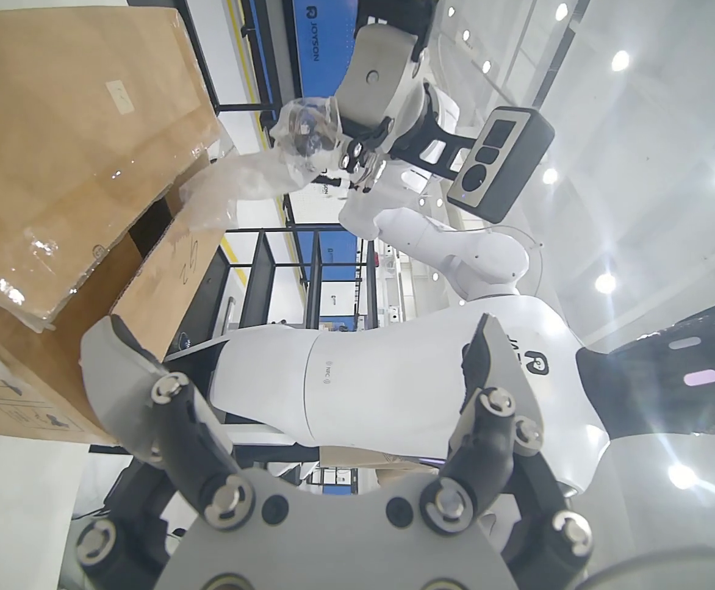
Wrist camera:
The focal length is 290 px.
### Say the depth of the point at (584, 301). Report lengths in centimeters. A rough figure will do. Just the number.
408

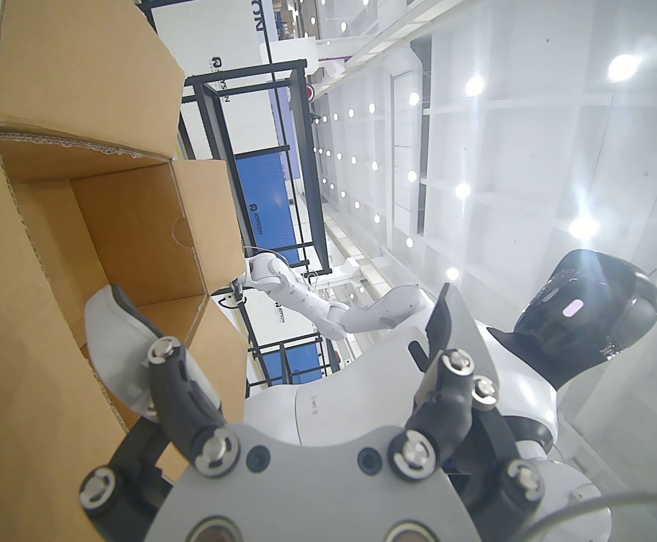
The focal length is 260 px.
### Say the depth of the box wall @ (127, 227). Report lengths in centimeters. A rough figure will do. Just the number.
40

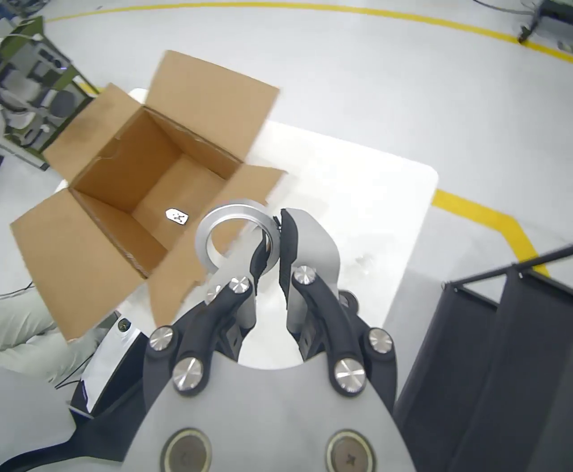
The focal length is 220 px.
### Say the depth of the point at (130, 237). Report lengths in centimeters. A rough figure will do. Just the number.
41

